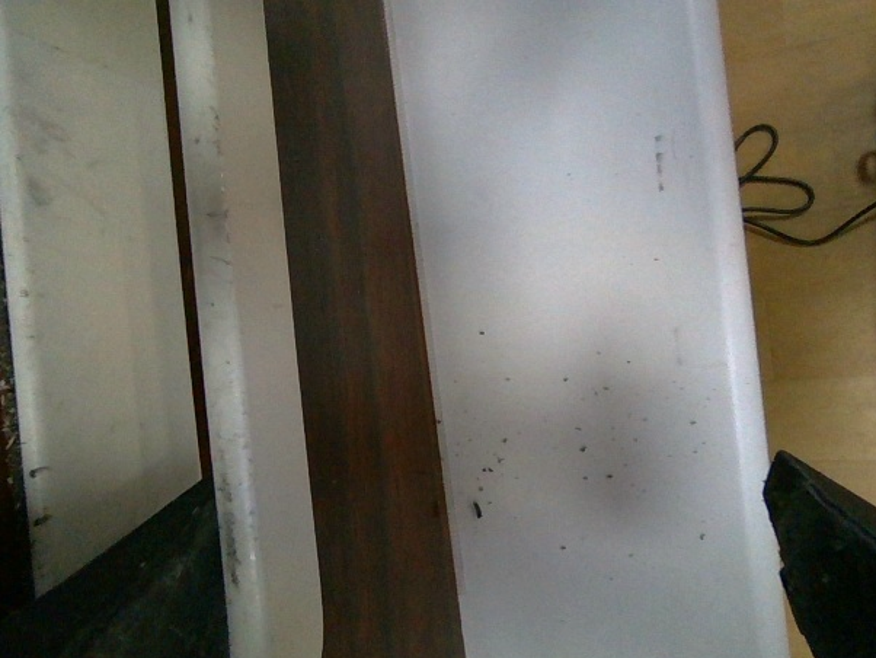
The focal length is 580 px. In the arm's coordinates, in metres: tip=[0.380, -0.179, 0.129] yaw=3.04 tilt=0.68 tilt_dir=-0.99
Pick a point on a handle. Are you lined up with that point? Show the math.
Handle: pixel (255, 366)
Going straight down, the gripper lands at: (644, 405)
Gap right in the picture ~ -0.029 m
Gap up in the picture ~ 0.016 m
Picture right, in the arm's axes = (cos(yaw), sin(yaw)) = (cos(3.04), sin(3.04)) = (-0.995, 0.101)
Picture up, in the arm's axes = (-sin(yaw), cos(yaw)) = (-0.101, -0.995)
Move = gap right * picture right + gap up * picture up = -0.029 * (-0.995, 0.101) + 0.016 * (-0.101, -0.995) = (0.027, -0.019) m
Goal = tip + move = (0.380, -0.179) + (0.027, -0.019) = (0.407, -0.198) m
Distance to move = sqrt(0.027**2 + (-0.019)**2) = 0.033 m
Lined up (within 0.02 m)? 0.033 >= 0.02, so no
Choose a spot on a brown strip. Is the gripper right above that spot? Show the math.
Brown strip: pixel (351, 366)
Going straight down, the gripper lands at: (644, 405)
Gap right in the picture ~ -0.083 m
Gap up in the picture ~ 0.013 m
Picture right, in the arm's axes = (cos(yaw), sin(yaw)) = (cos(3.04), sin(3.04)) = (-0.995, 0.101)
Picture up, in the arm's axes = (-sin(yaw), cos(yaw)) = (-0.101, -0.995)
Move = gap right * picture right + gap up * picture up = -0.083 * (-0.995, 0.101) + 0.013 * (-0.101, -0.995) = (0.081, -0.021) m
Goal = tip + move = (0.380, -0.179) + (0.081, -0.021) = (0.461, -0.200) m
Distance to move = sqrt(0.081**2 + (-0.021)**2) = 0.084 m
Lined up (within 0.02 m)? 0.084 >= 0.02, so no
